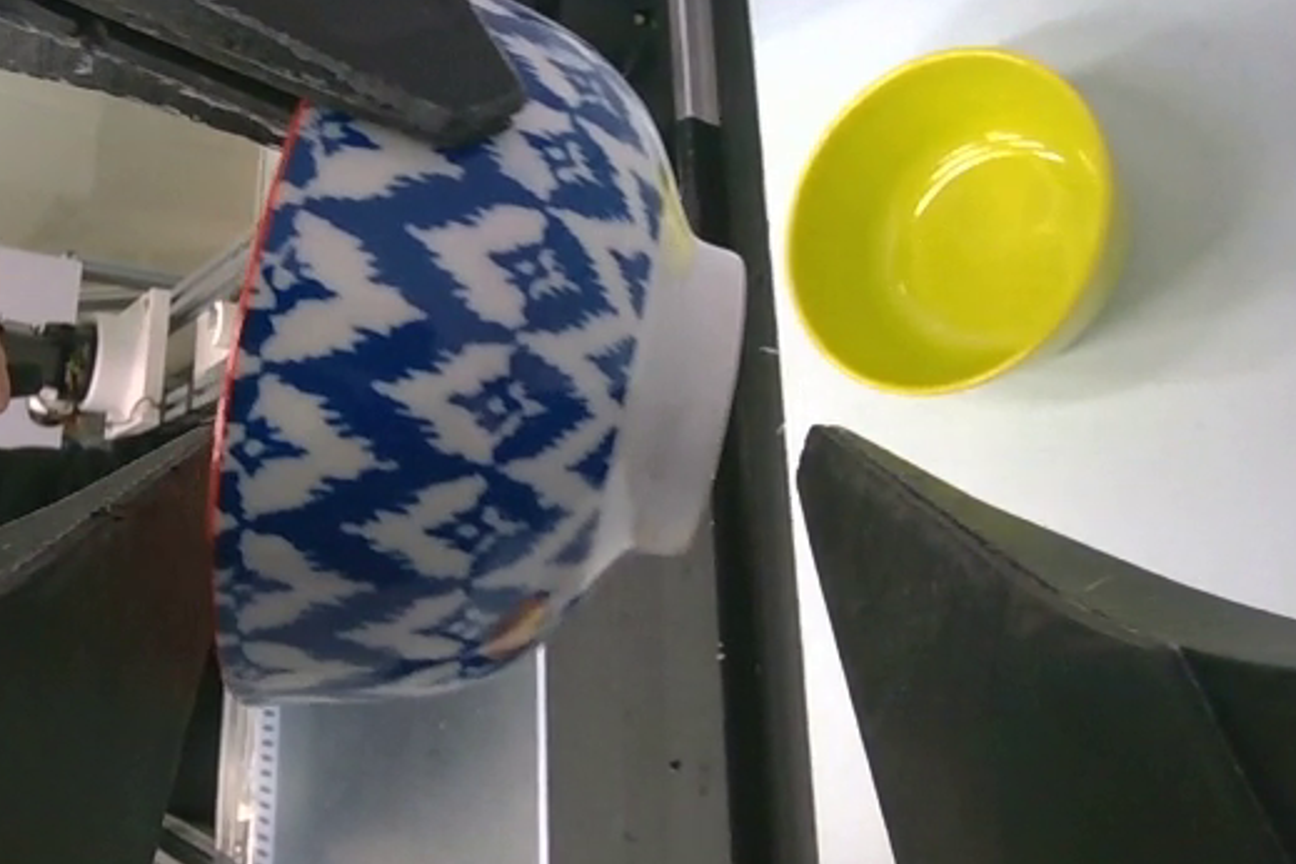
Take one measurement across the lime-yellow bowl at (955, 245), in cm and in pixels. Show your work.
True span: about 10.8 cm
Edge pixels: (789, 274), (1109, 167)
Span in pixels = sqrt((1109 - 789)^2 + (274 - 167)^2) = 337 px
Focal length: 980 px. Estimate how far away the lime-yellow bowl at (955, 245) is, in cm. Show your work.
Depth = focal length * true span / span in pixels = 980 * 10.8 / 337 = 31.4 cm
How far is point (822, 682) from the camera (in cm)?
37.2
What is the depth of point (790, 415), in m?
0.40
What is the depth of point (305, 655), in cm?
11.5
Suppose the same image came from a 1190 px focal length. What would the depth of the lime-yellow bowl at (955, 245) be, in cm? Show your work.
Depth = focal length * true span / span in pixels = 1190 * 10.8 / 337 = 38.1 cm
